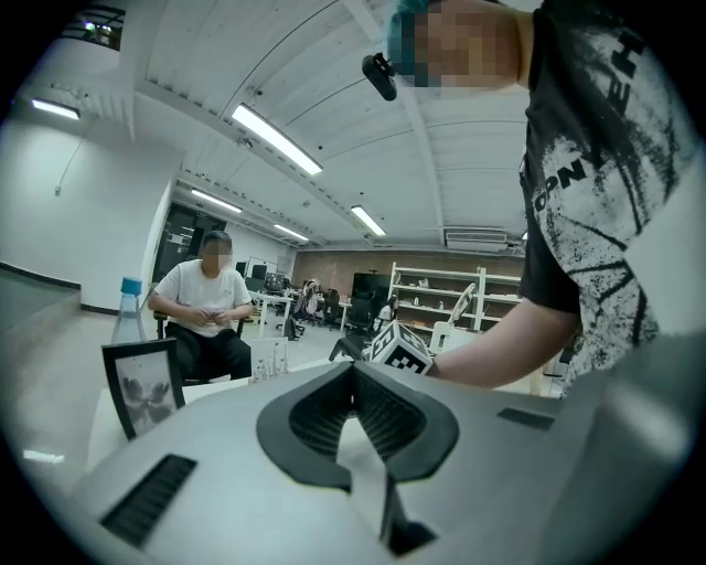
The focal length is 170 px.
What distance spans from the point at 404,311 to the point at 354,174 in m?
3.14

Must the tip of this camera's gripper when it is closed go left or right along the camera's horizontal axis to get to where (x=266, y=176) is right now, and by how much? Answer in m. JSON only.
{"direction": "left", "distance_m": 1.569}

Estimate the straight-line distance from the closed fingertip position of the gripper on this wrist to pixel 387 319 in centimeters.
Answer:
295.9

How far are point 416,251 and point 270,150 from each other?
152.47 inches

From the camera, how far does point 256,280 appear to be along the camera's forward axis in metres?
2.80

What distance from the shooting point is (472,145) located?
1.34 meters

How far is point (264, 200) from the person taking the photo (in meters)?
3.49

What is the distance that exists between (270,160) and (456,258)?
4294mm

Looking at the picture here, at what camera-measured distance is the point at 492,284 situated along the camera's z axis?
10.060ft

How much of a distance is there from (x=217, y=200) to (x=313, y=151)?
2417 mm

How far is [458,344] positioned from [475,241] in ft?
11.80

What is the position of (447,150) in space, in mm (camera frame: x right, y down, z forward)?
(1162, -1571, 1551)

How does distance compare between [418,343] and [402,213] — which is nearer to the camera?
[418,343]

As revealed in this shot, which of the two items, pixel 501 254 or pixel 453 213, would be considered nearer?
pixel 453 213

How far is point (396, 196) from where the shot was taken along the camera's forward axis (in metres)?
2.77

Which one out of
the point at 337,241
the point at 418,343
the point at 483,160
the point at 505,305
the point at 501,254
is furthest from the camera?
the point at 337,241

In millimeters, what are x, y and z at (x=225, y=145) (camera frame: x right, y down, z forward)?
(-1924, -2071, 1757)

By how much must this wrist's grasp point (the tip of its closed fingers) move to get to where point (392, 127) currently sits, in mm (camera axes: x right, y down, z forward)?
(446, -1756, 1333)

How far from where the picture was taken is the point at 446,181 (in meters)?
2.08

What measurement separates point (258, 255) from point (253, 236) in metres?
0.63

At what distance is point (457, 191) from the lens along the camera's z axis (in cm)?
220.1

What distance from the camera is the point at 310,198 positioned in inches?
128.46

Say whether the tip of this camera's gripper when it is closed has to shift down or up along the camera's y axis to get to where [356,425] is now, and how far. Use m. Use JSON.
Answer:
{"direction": "down", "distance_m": 0.263}

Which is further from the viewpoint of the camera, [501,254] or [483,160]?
[501,254]

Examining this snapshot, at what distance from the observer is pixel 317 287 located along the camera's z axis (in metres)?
3.67

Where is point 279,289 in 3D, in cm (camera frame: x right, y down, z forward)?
(-128.5, 17.2, 285.1)

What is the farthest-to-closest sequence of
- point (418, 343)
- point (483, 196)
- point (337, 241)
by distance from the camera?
point (337, 241), point (483, 196), point (418, 343)
